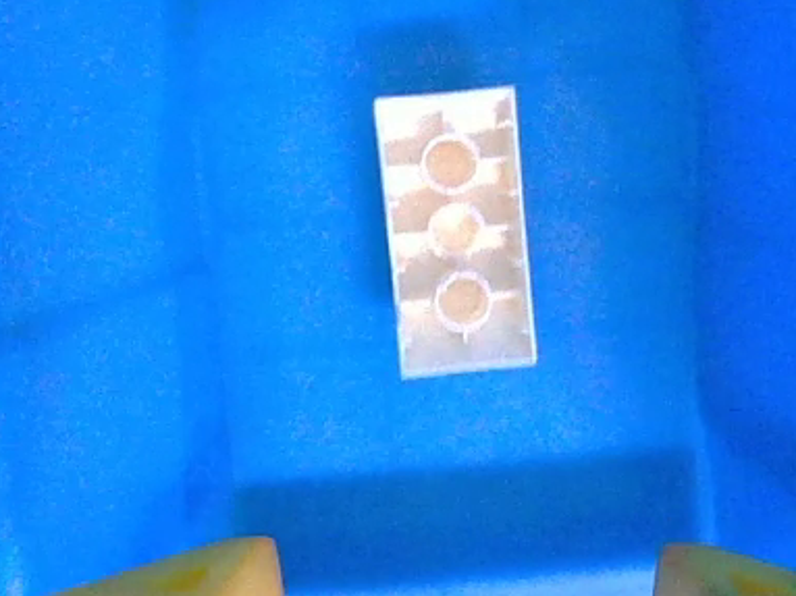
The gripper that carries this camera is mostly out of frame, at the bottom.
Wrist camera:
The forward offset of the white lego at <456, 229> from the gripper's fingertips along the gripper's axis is 10.6 cm.
